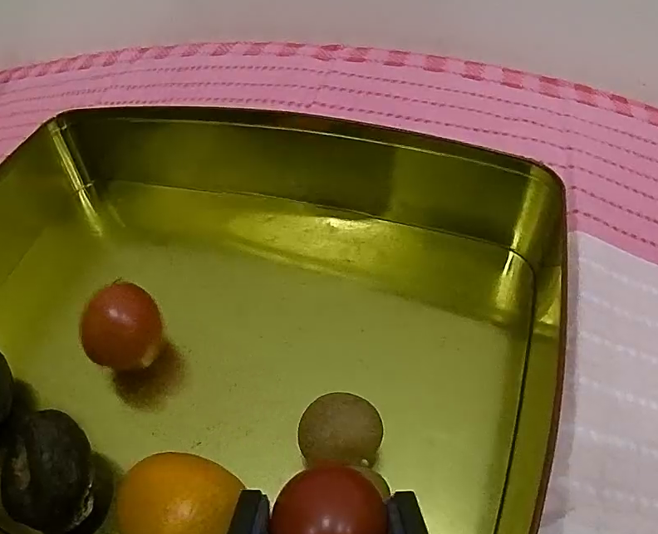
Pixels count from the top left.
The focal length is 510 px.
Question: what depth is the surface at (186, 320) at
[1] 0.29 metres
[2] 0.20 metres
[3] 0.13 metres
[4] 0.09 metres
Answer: 2

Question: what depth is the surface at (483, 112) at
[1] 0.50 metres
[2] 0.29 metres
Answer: 2

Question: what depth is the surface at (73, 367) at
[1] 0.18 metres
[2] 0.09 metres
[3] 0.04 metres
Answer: 1

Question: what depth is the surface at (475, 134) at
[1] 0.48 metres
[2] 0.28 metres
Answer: 2

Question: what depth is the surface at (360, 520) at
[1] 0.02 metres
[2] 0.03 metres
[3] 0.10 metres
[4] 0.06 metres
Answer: 3

